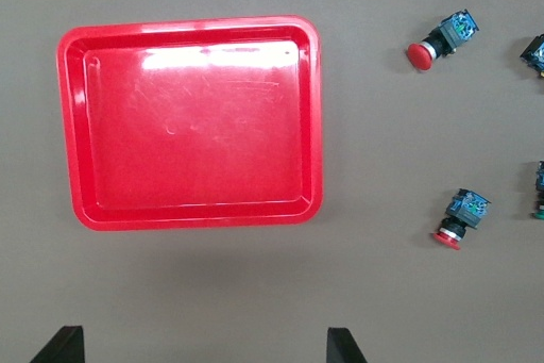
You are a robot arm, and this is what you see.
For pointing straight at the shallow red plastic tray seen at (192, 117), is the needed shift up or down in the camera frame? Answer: up
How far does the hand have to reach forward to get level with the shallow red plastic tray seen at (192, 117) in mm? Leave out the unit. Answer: 397
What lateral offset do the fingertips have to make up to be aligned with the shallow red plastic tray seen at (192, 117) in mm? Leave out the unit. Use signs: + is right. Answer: -44
